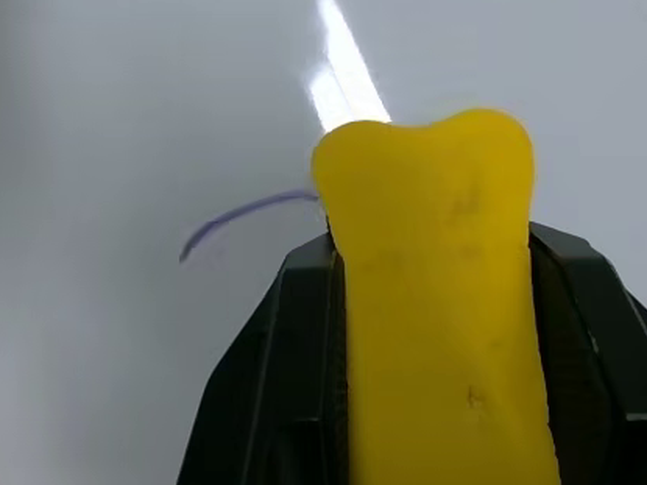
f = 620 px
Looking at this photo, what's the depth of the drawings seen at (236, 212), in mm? 129
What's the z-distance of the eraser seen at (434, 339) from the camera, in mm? 80
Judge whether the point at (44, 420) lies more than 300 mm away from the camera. no
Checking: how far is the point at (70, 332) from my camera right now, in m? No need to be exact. 0.13
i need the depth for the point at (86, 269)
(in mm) 129
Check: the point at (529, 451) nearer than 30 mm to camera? no
